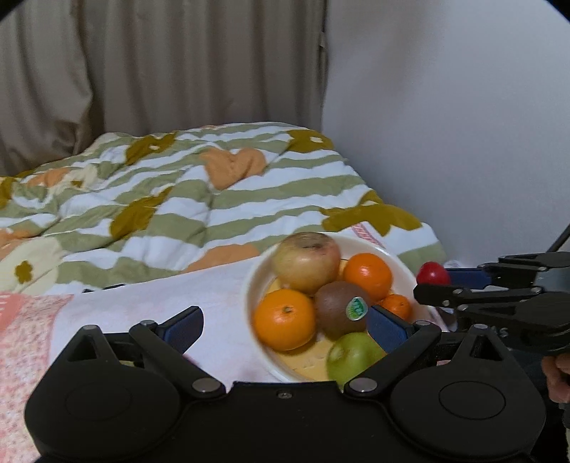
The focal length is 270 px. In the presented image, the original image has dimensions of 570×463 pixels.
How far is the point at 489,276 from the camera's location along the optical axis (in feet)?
0.581

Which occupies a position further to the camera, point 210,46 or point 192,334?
point 210,46

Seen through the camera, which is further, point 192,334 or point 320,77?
point 320,77

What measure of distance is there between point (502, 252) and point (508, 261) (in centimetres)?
51.9

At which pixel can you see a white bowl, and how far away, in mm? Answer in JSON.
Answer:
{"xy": [257, 278], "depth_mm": 284}

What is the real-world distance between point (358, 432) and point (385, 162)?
3.269 feet

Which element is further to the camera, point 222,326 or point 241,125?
point 241,125

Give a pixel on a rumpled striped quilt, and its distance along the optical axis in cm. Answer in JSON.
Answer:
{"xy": [178, 192], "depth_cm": 66.0}

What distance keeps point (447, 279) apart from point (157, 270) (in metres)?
0.516

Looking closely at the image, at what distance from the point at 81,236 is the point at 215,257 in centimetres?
40.6

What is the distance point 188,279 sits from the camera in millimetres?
327

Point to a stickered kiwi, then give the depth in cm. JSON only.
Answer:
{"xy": [340, 308], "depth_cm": 22.9}

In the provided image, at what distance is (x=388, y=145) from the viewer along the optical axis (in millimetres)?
867

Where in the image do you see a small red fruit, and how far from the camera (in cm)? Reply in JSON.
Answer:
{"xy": [433, 273], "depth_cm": 20.5}

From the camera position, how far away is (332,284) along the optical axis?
0.247m

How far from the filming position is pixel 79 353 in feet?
0.232

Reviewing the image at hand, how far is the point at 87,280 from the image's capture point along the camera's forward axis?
48.6 centimetres

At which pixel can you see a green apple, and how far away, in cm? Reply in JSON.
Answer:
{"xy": [353, 356], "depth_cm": 20.7}

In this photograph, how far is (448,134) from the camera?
2.001 feet

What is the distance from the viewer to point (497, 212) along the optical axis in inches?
20.74

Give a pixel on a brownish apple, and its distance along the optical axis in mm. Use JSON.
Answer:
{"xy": [306, 262], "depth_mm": 261}

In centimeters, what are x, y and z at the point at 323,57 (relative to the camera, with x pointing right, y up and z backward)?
(17.1, 88.1, -99.5)

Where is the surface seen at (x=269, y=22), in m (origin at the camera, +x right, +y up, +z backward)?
(-0.077, 1.047, -0.903)
